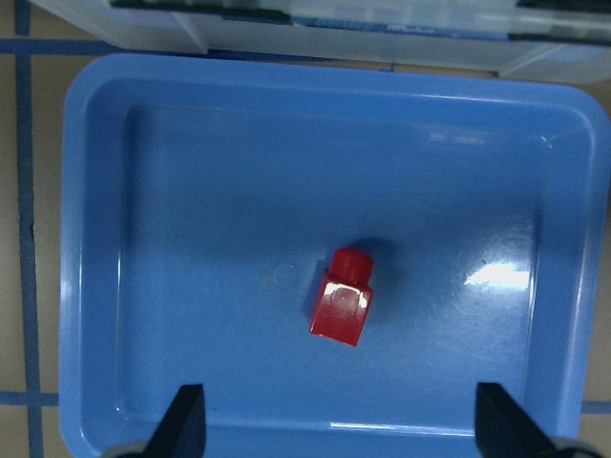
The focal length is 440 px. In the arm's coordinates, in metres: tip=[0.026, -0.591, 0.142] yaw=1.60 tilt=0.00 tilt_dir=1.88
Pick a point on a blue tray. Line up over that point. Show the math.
Blue tray: pixel (220, 176)
Where the gripper would land: (327, 305)
Error right in the image ~ -0.070 m
Error up in the image ~ 0.079 m
Image right, in the arm's axes = (cos(yaw), sin(yaw)) = (cos(1.60), sin(1.60)) = (-0.029, 1.000)
Image up, in the arm's axes = (-sin(yaw), cos(yaw)) = (-1.000, -0.029)
Move = error right * image right + error up * image up = -0.070 * (-0.029, 1.000) + 0.079 * (-1.000, -0.029) = (-0.077, -0.072) m
New position = tip + move = (0.026, -0.591) + (-0.077, -0.072) = (-0.051, -0.663) m
Distance to move = sqrt((-0.077)**2 + (-0.072)**2) = 0.105 m
Lined up to begin with (within 0.02 m)? 0.105 >= 0.02, so no
